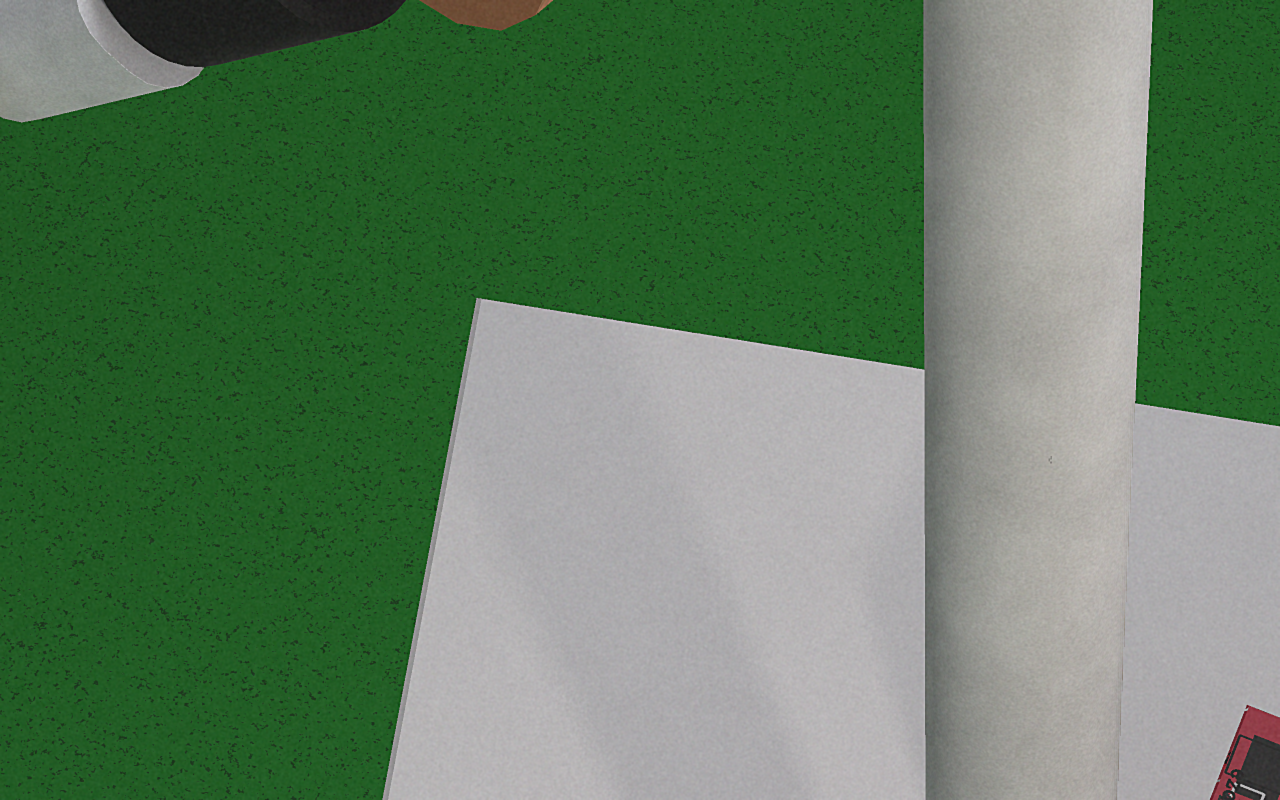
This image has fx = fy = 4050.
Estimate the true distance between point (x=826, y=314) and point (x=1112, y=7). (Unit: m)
1.64

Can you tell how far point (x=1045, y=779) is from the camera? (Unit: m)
1.00

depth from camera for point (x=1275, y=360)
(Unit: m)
2.51

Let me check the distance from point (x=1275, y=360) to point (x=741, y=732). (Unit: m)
1.16

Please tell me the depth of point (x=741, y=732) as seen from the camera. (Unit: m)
1.41

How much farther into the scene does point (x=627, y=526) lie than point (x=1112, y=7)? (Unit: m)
0.62

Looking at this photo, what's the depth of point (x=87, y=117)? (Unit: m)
2.53

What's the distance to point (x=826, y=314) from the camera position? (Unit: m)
2.49

